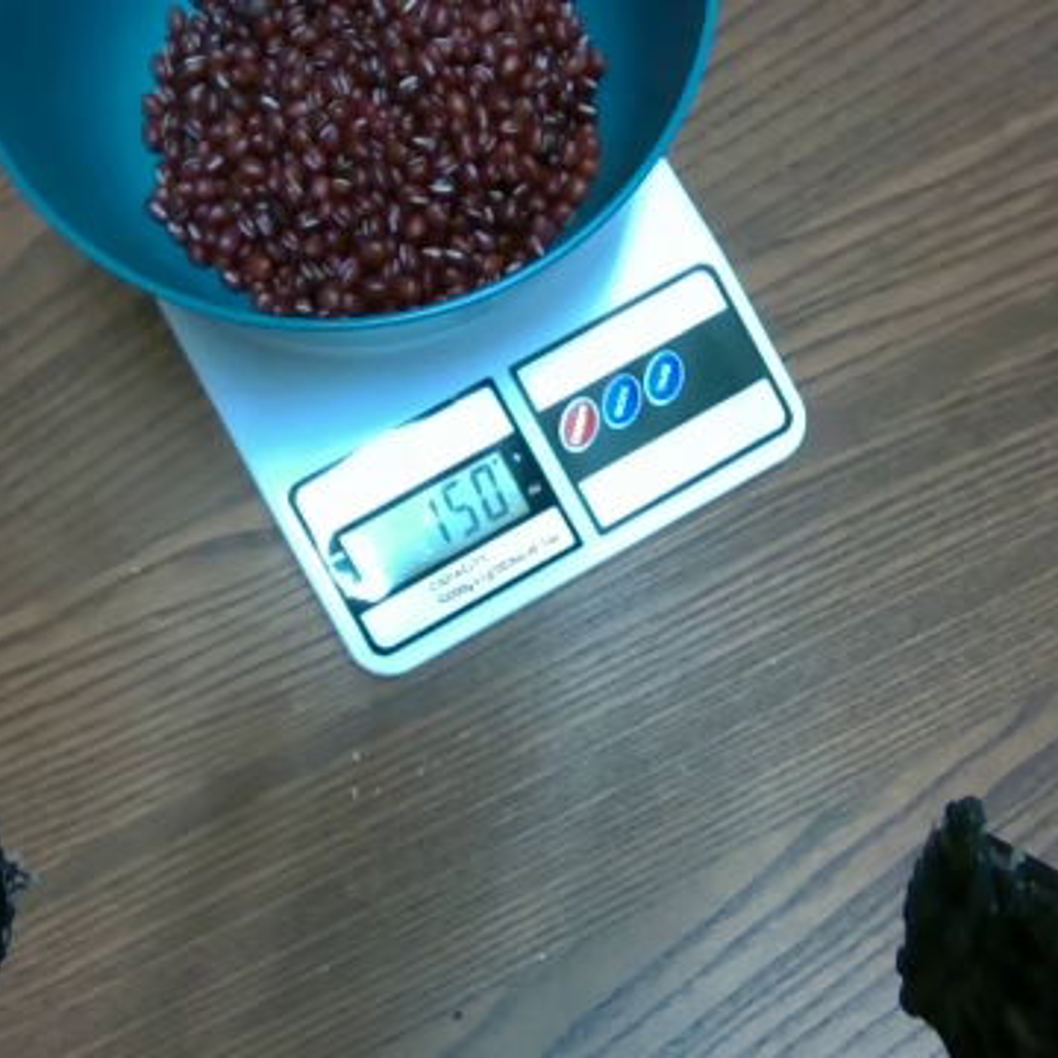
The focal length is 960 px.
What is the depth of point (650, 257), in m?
0.28
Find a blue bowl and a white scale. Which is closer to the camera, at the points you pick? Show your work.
Blue bowl: pixel (48, 54), depth ~ 22.9 cm
White scale: pixel (474, 451), depth ~ 27.6 cm
Depths: 22.9 < 27.6
Answer: blue bowl
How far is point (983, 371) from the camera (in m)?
0.30
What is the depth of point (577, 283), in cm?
27.9
